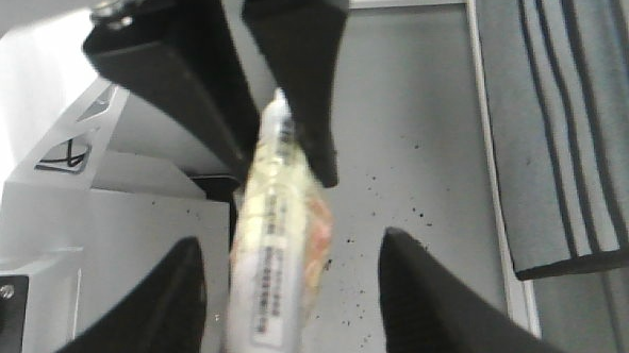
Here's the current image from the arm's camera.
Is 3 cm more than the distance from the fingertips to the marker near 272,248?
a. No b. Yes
b

